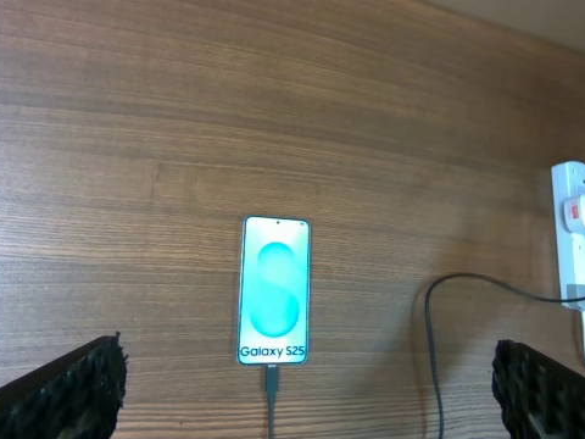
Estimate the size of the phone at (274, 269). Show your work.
Actual size ≈ 14.3 cm
Opposite edges: (272, 362), (276, 218)
Apparent size = √((276 - 272)² + (362 - 218)²) = 144 px
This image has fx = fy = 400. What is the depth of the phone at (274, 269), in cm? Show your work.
Distance = focal length · actual size / apparent size = 400 · 14.3 / 144 = 39.7 cm
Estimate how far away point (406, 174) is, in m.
0.49
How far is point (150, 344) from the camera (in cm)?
35.8
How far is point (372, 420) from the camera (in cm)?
41.6
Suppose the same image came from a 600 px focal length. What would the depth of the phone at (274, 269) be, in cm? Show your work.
Distance = focal length · actual size / apparent size = 600 · 14.3 / 144 = 59.6 cm
